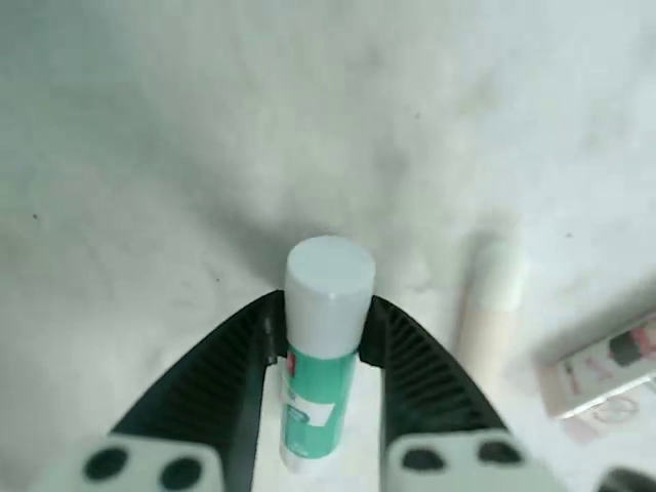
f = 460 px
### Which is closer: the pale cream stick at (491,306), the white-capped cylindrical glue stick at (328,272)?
white-capped cylindrical glue stick

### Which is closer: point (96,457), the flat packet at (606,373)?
point (96,457)

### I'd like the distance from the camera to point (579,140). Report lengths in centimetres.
11.8

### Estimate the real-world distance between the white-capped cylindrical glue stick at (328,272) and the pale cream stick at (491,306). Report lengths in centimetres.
5.8

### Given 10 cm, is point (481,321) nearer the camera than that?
no

